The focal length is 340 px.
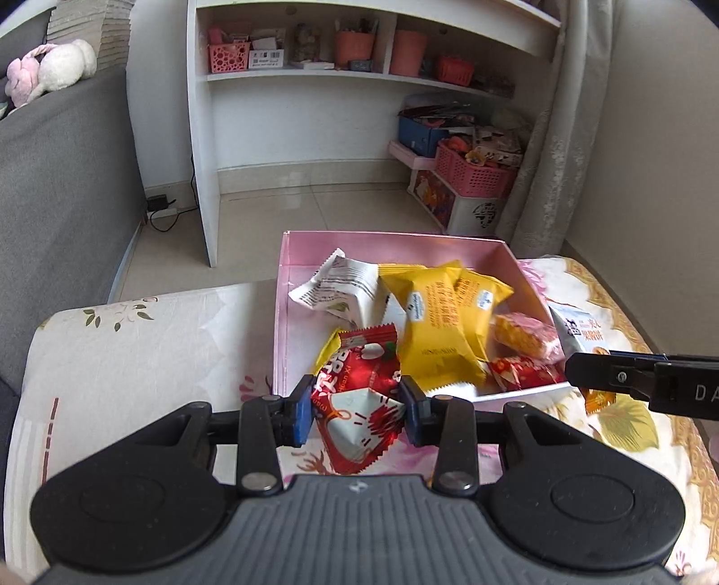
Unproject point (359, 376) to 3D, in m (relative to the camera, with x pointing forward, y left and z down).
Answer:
(0.141, -0.001, 0.030)

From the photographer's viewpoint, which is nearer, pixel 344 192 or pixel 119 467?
pixel 119 467

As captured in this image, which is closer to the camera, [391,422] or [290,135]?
[391,422]

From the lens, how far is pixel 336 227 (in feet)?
3.29

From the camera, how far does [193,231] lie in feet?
2.97

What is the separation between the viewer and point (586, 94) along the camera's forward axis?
1.876 ft

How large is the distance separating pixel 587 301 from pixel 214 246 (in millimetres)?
816

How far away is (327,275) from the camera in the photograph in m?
0.30

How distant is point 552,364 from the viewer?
0.25 metres

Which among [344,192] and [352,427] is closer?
[352,427]

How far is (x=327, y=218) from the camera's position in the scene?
3.377ft

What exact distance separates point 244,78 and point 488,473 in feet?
3.61

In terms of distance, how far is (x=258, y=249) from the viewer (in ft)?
2.92

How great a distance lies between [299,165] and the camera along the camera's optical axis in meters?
1.10

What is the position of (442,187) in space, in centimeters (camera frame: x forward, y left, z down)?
(100.2, -27.6, -37.8)

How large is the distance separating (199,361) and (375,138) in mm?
1084

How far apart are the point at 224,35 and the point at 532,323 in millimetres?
885

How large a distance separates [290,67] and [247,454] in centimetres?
94.4

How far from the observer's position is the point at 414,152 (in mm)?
1015

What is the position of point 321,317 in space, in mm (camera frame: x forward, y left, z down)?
(313, 33, 11)

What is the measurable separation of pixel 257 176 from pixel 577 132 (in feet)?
3.34

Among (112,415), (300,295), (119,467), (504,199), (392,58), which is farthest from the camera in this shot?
(504,199)

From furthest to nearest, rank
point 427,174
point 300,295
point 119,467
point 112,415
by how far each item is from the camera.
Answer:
point 427,174
point 300,295
point 112,415
point 119,467
